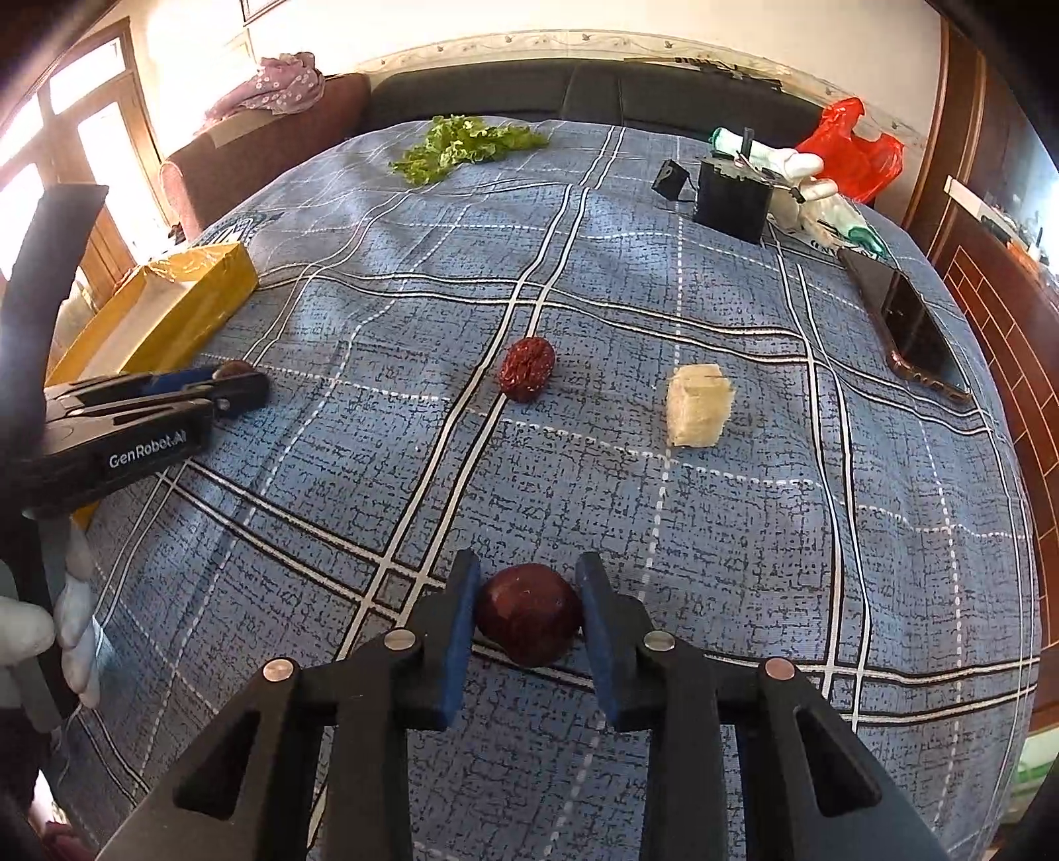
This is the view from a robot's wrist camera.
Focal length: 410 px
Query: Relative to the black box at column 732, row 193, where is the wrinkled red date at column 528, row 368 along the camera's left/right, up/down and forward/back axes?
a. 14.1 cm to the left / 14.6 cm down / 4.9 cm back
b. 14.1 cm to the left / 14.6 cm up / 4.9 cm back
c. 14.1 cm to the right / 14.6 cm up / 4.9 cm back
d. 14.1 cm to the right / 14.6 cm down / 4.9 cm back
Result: a. 14.1 cm to the left / 14.6 cm down / 4.9 cm back
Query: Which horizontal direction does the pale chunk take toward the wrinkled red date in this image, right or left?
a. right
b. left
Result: b. left
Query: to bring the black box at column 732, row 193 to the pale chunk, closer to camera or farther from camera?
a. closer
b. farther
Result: a. closer
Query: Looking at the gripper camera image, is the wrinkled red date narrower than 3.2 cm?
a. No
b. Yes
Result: b. Yes
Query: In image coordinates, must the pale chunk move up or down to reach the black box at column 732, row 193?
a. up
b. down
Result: a. up
